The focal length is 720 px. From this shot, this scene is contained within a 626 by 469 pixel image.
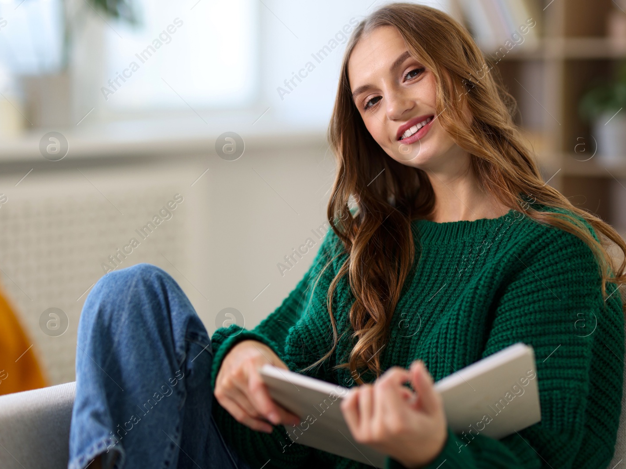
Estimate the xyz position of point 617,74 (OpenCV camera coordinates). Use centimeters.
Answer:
(117, -61, 275)

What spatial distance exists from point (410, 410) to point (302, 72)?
2361 millimetres

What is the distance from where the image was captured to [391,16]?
1117 millimetres

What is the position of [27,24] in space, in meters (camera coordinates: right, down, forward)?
(-0.86, -0.63, 2.17)

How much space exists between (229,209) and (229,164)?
16 centimetres

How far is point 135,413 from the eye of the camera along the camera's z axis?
2.98ft

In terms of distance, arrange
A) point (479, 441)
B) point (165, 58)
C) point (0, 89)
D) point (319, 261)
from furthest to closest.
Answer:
point (165, 58) → point (0, 89) → point (319, 261) → point (479, 441)

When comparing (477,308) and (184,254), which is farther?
(184,254)

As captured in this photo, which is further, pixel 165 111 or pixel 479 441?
pixel 165 111

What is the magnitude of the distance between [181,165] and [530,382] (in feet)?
6.19

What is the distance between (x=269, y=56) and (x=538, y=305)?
2.24 meters

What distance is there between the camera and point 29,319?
205cm

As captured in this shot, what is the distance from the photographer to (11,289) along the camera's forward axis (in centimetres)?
200

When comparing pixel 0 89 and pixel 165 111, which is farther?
pixel 165 111

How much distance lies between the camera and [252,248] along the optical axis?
273cm

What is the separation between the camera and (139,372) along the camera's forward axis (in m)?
0.93

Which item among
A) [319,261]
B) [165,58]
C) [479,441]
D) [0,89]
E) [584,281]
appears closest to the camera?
[479,441]

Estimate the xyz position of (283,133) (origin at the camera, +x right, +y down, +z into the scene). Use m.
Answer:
(-0.11, -0.37, 2.66)

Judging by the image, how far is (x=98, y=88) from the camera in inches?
95.2

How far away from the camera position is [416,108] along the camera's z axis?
1.08 metres

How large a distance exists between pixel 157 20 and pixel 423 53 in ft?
5.58

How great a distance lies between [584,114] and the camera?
277 centimetres

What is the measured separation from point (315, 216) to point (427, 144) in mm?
1859
